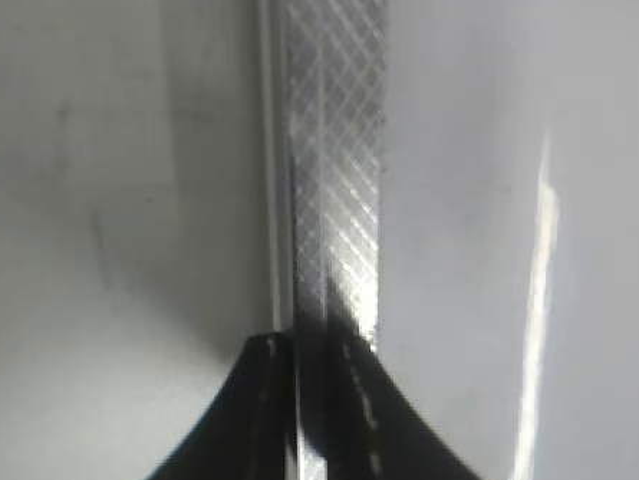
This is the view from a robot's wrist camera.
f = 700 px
- Tell me: the point at x=424, y=322 or the frame rail near x=333, y=95, which is nearer the camera?
- The frame rail near x=333, y=95.
- Range to the point at x=253, y=75, in inches?
- 4.2 inches.
- what depth is the point at x=341, y=181 at
Use inches.
- 4.3 inches.
- Let me know whether the point at x=385, y=252 is farther from the camera than 8.8 inches.
- Nope.
- Could you figure out which of the point at x=349, y=43 and the point at x=487, y=439 is farther away?
- The point at x=487, y=439.
- Please verify whether the lens is less than 8 inches from the point at x=420, y=188.
- Yep.
